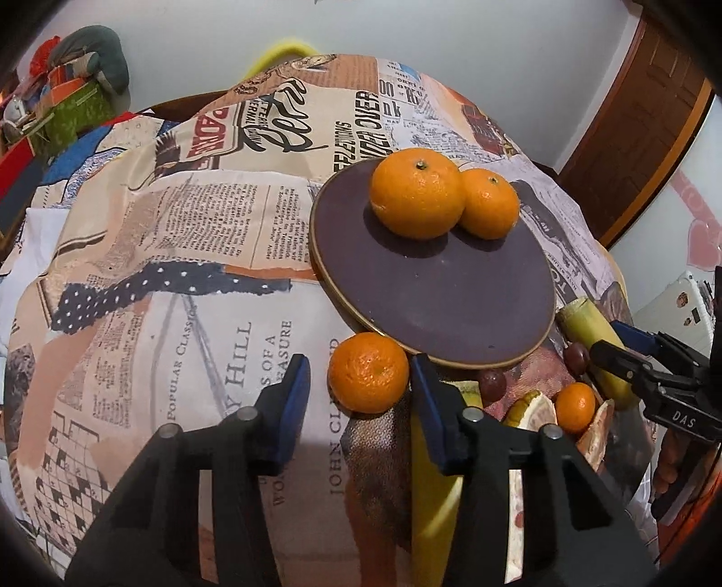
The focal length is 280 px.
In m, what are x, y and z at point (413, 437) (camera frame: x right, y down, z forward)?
(0.023, 0.066, 0.112)

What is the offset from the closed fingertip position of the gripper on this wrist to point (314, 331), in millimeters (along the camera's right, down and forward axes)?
(-24, -14, 11)

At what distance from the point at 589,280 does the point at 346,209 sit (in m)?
0.277

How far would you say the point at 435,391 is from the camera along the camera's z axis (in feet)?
0.292

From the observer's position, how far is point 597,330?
0.156 meters

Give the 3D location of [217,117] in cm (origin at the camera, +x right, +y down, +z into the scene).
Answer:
(-17.8, -21.3, 25.8)

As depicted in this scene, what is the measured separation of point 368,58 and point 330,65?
11.6cm

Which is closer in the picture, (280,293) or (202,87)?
(280,293)

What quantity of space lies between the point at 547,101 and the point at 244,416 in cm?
224.8

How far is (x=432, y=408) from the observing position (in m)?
0.081

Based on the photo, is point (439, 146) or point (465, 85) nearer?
point (439, 146)

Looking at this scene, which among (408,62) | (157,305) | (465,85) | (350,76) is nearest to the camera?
(157,305)

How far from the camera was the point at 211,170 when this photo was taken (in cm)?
18.9

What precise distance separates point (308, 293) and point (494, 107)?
1.908m

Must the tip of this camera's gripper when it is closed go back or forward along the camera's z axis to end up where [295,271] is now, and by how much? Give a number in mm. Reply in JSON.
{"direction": "forward", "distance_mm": 31}

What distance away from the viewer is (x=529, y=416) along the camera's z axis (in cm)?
11.9

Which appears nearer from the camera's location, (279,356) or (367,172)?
(279,356)

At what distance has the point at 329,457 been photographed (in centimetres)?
10.9

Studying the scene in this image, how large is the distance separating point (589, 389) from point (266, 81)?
66.4 cm

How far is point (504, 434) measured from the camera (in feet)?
0.214

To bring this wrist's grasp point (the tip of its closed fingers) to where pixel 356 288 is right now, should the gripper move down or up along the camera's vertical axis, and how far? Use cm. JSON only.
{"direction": "up", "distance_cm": 3.6}

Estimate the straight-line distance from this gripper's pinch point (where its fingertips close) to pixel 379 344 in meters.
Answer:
0.021

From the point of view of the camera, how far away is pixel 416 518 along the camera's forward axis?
87mm

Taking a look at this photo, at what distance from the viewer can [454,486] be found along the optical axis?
0.287 ft

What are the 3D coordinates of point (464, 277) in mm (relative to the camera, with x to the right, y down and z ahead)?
(72, -9, 188)

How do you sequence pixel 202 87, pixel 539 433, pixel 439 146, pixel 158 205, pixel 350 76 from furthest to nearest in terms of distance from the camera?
pixel 202 87, pixel 350 76, pixel 439 146, pixel 158 205, pixel 539 433

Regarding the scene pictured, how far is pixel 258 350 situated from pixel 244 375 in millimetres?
15
